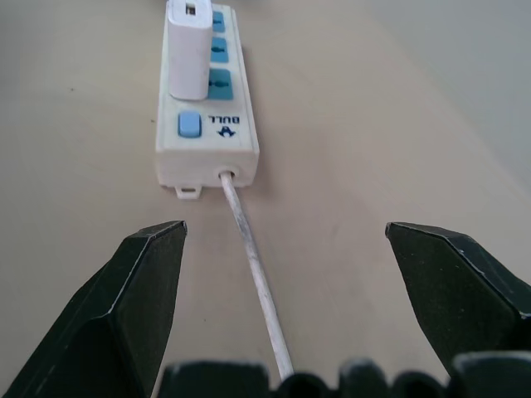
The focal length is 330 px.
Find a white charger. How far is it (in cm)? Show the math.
Pixel: (188, 16)
Endpoints: (168, 50), (210, 50)
Size in pixels = 210 - 168 = 42 px
Real size ~ 2.0 cm
Distance from the camera = focal length * real size / size in pixels = 330 * 2.0 / 42 = 15.7 cm
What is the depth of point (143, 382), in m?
0.066
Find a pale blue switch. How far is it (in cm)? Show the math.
Pixel: (188, 124)
Endpoints: (177, 124), (201, 124)
Size in pixels = 201 - 177 = 24 px
Real size ~ 1.2 cm
Distance from the camera = focal length * real size / size in pixels = 330 * 1.2 / 24 = 16.5 cm
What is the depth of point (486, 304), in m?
0.063
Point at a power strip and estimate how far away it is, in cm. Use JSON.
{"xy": [207, 138], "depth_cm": 16.9}
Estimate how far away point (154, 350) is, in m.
0.073
